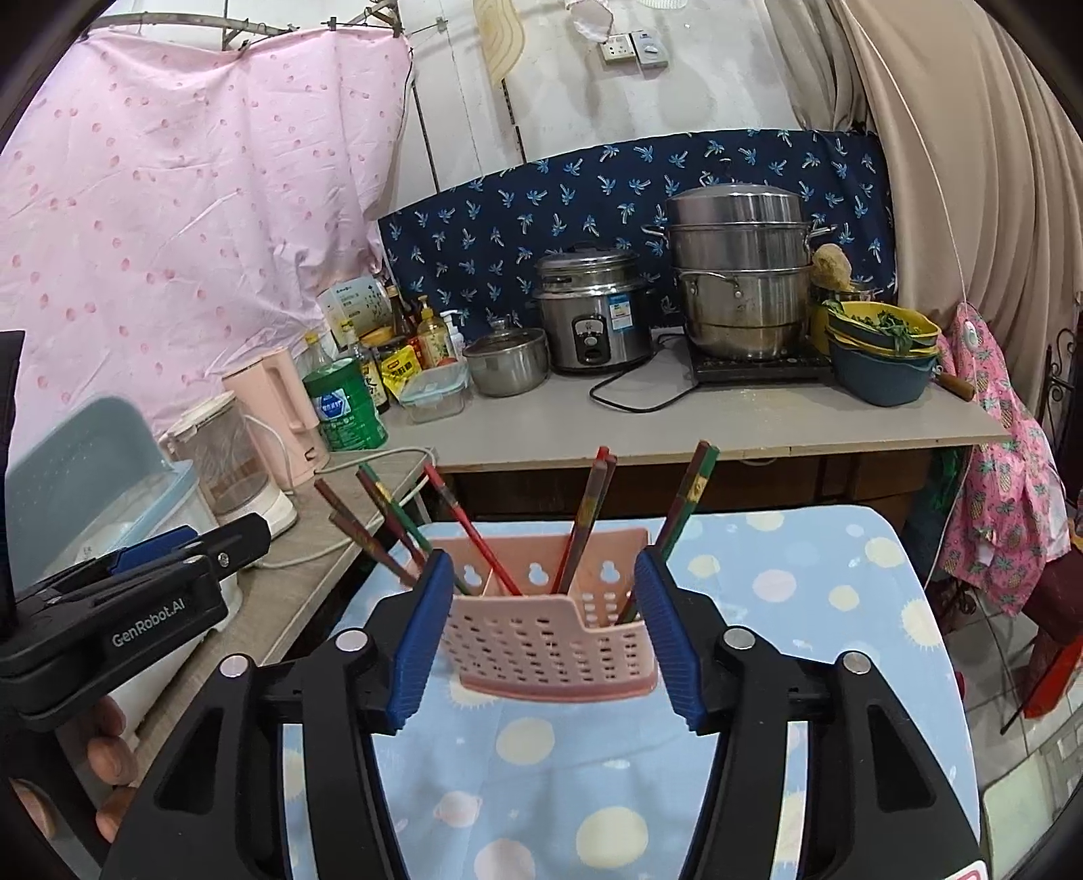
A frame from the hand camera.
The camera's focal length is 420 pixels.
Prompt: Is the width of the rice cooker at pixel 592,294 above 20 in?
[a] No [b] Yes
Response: a

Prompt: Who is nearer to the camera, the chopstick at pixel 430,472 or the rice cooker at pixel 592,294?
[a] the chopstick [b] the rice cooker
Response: a

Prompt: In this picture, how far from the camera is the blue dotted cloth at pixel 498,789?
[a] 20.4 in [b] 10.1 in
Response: b

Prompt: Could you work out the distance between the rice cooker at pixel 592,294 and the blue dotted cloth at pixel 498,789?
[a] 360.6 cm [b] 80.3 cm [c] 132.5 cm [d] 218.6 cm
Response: b

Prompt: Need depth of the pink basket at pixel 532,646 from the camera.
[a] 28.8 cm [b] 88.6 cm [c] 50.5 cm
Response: a

